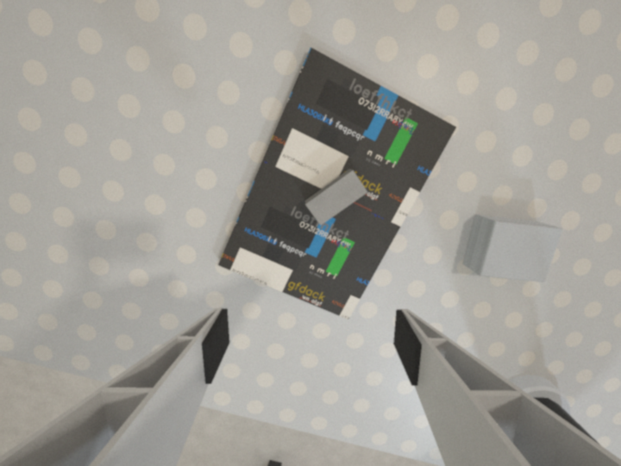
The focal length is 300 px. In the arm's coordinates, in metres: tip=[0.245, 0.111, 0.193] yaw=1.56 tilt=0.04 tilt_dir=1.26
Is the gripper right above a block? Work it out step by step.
Block: pixel (335, 196)
Where the gripper would land: (305, 231)
Offset right in the image ~ 0.026 m
Offset up in the image ~ 0.036 m
Image right, in the arm's axes = (cos(yaw), sin(yaw)) = (cos(1.56), sin(1.56)) = (0.011, 1.000)
Image up, in the arm's axes = (-sin(yaw), cos(yaw)) = (-1.000, 0.011)
Move = offset right * image right + offset up * image up = 0.026 * (0.011, 1.000) + 0.036 * (-1.000, 0.011) = (-0.036, 0.026) m
Target = tip + move = (0.245, 0.111) + (-0.036, 0.026) = (0.209, 0.137) m
Length of the move = sqrt((-0.036)**2 + 0.026**2) = 0.044 m
Lined up (within 0.02 m)? 0.044 >= 0.02, so no
